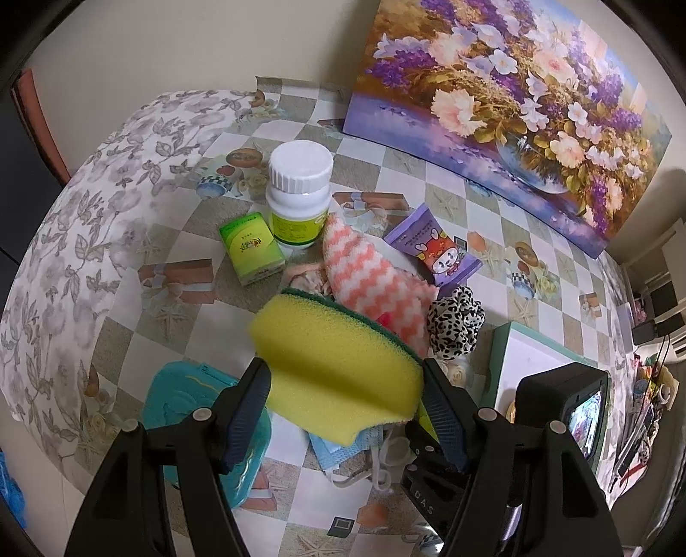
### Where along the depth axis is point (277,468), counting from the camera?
Approximately 18.6 cm.

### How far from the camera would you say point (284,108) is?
Approximately 35.6 cm.

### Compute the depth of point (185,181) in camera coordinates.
Approximately 27.6 cm.

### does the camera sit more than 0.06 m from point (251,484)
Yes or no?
Yes.

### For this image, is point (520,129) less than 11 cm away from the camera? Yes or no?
No.

